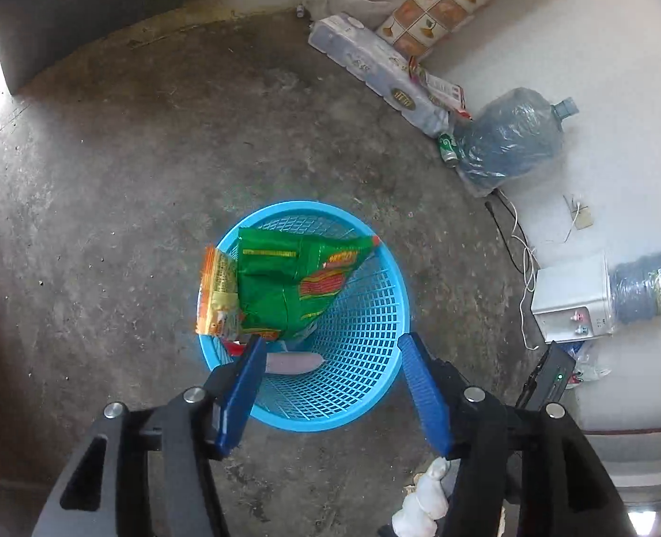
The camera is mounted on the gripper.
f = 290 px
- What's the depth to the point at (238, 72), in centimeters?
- 54.9 cm.
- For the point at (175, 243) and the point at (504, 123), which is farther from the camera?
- The point at (504, 123).
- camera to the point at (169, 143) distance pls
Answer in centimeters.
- 45.0 cm.
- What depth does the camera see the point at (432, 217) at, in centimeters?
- 75.3 cm.
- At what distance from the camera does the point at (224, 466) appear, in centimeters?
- 38.8 cm.
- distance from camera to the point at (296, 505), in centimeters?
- 42.4 cm.
